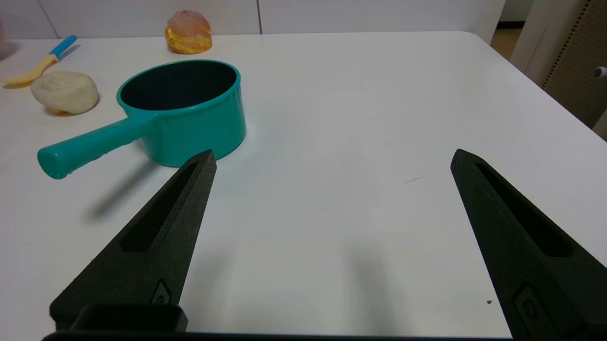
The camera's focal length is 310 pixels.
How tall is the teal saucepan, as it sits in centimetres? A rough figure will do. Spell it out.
Eight centimetres
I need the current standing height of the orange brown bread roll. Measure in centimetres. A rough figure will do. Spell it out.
Five centimetres
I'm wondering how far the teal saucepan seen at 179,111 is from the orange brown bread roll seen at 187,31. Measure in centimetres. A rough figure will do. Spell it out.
Thirty-three centimetres
